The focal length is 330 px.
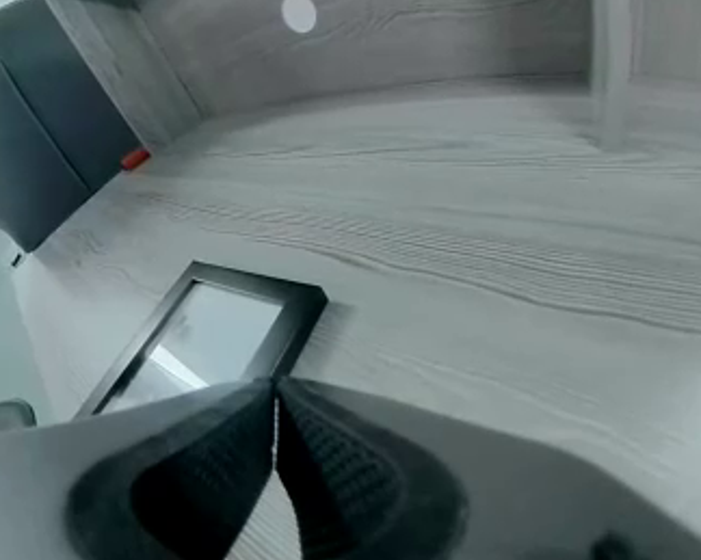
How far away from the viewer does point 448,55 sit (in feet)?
0.942

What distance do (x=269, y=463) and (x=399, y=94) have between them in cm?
35.4

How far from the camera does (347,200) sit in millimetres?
236

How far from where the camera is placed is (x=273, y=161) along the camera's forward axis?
311 mm

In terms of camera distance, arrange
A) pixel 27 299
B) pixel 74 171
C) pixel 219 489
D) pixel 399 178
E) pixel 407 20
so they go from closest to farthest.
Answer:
pixel 219 489
pixel 399 178
pixel 407 20
pixel 27 299
pixel 74 171

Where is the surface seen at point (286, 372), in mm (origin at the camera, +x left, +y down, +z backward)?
(30, 46, -159)

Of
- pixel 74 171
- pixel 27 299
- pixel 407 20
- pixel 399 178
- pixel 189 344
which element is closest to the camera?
pixel 189 344

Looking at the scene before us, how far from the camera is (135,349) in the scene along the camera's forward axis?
18.3 centimetres

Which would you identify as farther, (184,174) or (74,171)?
(74,171)

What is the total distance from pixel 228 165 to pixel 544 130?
1.027ft

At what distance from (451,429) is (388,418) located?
0.055 feet

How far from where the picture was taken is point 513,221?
0.593 ft

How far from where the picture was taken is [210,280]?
20.6 cm

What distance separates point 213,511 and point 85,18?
2.047ft

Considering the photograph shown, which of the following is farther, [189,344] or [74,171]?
[74,171]

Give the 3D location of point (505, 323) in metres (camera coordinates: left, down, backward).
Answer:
(-0.070, 0.021, -0.149)

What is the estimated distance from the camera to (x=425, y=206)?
0.683 feet

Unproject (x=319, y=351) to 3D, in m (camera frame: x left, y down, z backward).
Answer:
(0.015, 0.036, -0.167)

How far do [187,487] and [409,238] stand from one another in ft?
0.542

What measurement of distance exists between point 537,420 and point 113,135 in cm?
78.5

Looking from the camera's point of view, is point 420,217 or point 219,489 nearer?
point 219,489

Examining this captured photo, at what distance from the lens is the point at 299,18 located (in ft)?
1.005

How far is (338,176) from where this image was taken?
0.847ft
